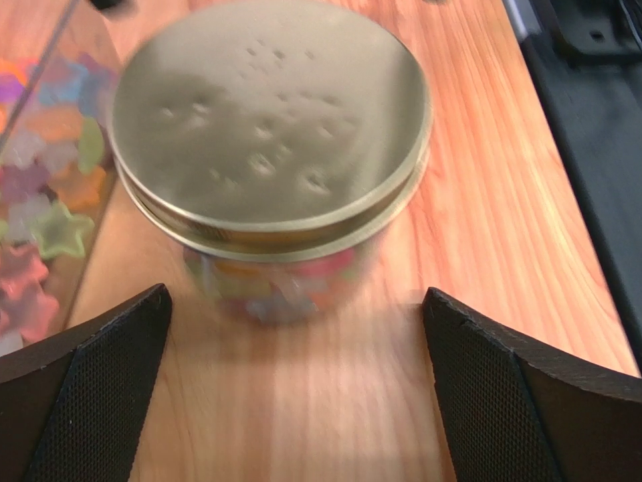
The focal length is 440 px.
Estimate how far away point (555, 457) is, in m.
0.07
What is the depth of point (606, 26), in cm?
20.8
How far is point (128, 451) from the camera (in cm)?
11.4
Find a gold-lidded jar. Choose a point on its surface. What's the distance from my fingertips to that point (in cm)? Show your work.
Where the fingertips would meet: at (294, 300), depth: about 14.9 cm
Gold-lidded jar: at (271, 122), depth: about 10.6 cm
Ahead = object depth - fingertip depth = 10.6 - 14.9 = -4.3 cm
Right of the fingertips: about -0.5 cm
Down from the fingertips: about -4.9 cm
Total distance = sqrt(ahead^2 + right^2 + down^2) = sqrt((-4.3)^2 + (-0.5)^2 + (-4.9)^2) = 6.5 cm
